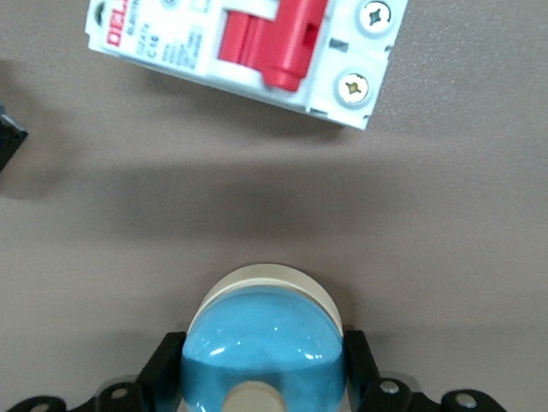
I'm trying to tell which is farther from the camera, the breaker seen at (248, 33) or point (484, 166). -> point (484, 166)
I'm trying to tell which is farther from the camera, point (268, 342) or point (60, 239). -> point (60, 239)
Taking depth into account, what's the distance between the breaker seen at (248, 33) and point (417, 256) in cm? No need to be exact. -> 11 cm
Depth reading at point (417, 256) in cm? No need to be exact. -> 15 cm
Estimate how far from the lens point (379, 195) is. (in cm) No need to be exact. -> 14 cm
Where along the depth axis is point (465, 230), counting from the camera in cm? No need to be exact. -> 14 cm
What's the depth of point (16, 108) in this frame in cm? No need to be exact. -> 15 cm
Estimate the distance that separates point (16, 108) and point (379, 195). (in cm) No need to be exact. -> 14 cm
